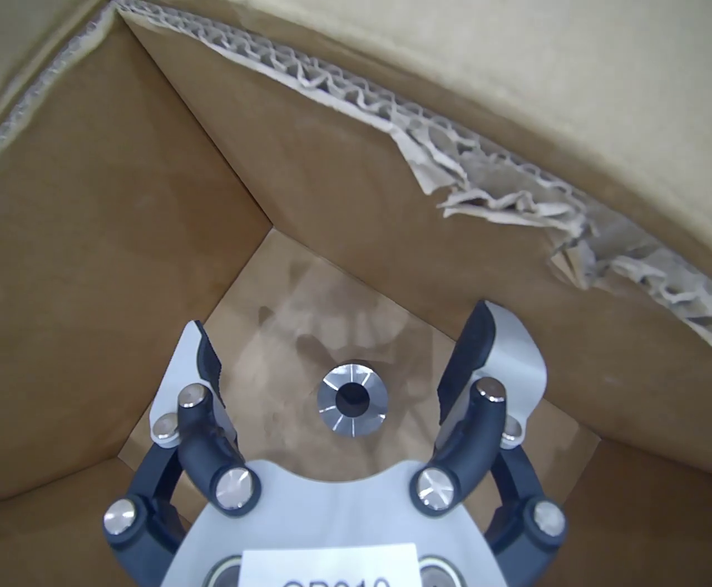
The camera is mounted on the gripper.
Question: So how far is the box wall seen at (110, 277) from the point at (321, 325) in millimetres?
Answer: 126

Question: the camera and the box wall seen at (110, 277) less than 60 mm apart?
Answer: No

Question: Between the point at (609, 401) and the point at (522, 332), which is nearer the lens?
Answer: point at (522, 332)

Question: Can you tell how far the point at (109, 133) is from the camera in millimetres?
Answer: 89

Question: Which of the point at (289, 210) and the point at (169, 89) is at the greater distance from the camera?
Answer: point at (289, 210)

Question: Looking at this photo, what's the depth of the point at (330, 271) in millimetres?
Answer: 208

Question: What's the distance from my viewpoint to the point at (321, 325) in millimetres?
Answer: 202

